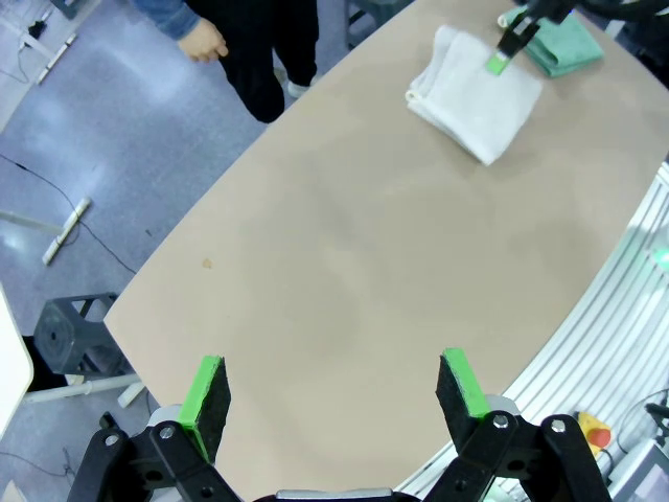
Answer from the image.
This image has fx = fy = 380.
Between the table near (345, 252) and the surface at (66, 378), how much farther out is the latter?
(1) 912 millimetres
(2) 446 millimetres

(1)

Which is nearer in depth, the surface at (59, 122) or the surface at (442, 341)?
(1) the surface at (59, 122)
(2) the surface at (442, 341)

(2)

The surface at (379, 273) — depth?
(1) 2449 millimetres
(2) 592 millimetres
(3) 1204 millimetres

(2)

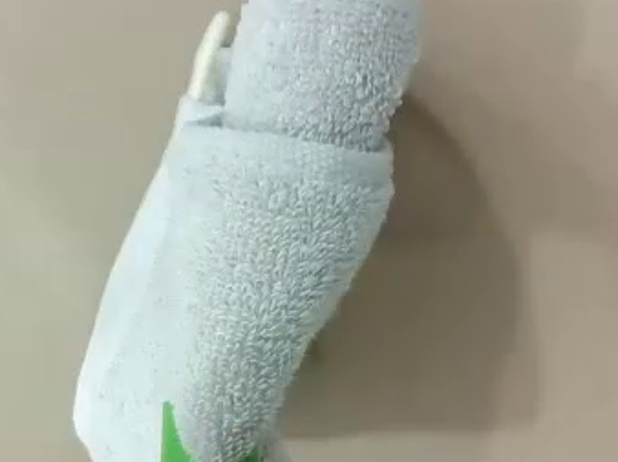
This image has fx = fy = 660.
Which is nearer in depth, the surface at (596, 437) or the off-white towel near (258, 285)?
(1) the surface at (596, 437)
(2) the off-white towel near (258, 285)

(2)

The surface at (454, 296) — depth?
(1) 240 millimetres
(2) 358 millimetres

(1)

